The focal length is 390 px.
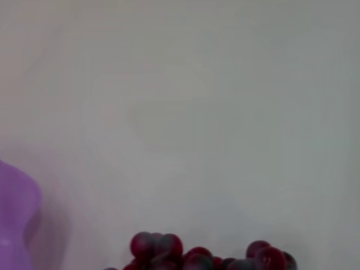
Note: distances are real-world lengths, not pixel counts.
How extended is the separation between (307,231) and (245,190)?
57 millimetres

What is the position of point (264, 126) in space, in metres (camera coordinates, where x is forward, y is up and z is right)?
(0.361, 0.007, 0.078)

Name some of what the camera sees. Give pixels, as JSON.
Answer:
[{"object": "grapes", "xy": [195, 266]}]

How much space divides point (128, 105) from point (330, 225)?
8.86 inches

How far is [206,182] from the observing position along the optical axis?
1.107ft

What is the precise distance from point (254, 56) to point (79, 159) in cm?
20.8

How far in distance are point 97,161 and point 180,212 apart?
10.0cm

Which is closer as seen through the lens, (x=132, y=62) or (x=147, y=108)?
(x=147, y=108)

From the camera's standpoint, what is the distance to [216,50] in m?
0.438

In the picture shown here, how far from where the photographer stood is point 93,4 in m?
0.541

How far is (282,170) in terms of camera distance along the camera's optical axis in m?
0.330

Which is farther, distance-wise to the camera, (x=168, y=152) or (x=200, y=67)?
(x=200, y=67)

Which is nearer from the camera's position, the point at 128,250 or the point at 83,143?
the point at 128,250

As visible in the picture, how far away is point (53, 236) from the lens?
33.5cm

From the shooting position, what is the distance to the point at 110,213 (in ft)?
1.109

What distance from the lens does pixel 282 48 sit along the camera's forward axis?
1.376 ft

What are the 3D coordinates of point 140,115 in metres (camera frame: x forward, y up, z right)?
(0.400, 0.020, -0.040)

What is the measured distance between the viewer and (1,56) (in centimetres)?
51.0
